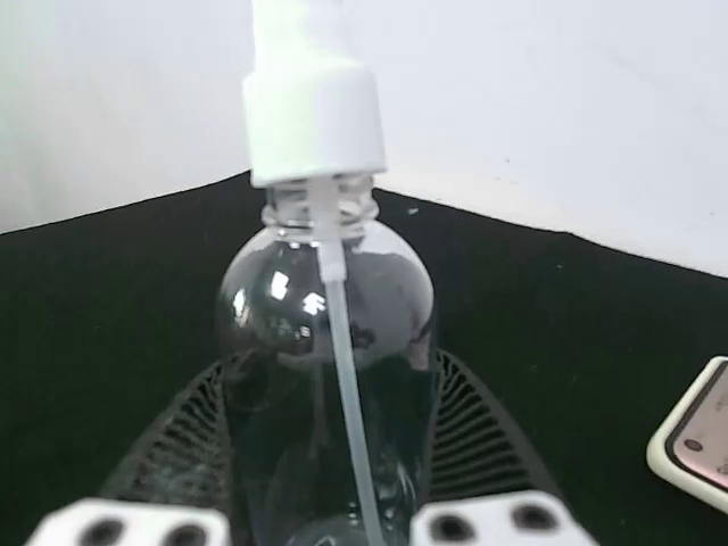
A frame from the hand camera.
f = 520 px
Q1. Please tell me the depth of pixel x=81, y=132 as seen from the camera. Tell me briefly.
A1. Maybe 87.5 cm.

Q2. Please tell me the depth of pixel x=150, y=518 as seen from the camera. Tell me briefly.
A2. Maybe 7.5 cm.

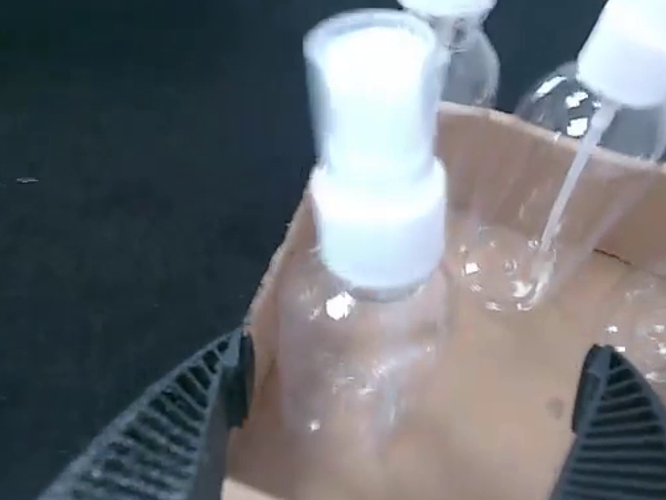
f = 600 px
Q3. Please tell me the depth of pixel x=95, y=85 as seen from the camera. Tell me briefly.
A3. Maybe 26.6 cm.

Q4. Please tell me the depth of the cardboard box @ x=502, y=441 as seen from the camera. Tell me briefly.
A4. Maybe 20.1 cm.

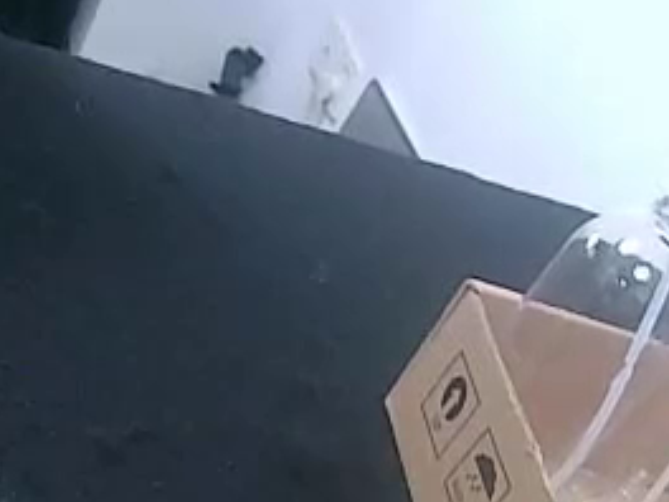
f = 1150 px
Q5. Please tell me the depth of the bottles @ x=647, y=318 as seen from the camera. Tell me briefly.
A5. Maybe 34.6 cm.

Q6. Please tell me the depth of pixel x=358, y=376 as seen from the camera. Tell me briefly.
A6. Maybe 39.0 cm.

